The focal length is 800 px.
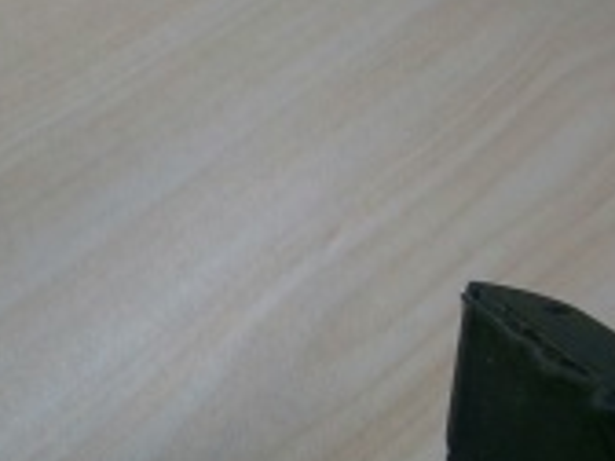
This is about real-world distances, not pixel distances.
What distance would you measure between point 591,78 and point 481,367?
0.131 meters

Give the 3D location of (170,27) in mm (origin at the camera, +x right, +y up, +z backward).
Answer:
(-32, 48, -187)

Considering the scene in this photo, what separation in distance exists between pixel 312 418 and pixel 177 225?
0.046 metres

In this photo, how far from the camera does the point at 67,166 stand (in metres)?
0.158

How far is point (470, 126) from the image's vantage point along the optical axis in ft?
0.622

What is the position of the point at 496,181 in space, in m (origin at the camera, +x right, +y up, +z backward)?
(0.038, 0.010, -0.182)

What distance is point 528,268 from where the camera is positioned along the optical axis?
0.562 ft

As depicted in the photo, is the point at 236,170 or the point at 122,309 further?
the point at 236,170

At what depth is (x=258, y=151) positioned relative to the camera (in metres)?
0.172

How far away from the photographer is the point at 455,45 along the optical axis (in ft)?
0.667

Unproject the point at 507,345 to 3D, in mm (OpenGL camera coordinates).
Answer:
(20, -12, -90)

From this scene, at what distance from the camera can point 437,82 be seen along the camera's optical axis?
0.195 m

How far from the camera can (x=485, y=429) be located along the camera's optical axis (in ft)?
0.307

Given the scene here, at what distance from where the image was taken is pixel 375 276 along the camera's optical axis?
16.1 centimetres

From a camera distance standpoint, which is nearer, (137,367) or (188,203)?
(137,367)

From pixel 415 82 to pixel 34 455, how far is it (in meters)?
0.120

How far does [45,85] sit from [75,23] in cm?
2.1

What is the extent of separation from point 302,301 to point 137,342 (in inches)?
1.28

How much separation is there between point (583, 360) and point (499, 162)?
0.106 meters

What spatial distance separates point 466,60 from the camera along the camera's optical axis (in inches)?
7.93

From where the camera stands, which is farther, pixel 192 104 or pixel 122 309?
pixel 192 104
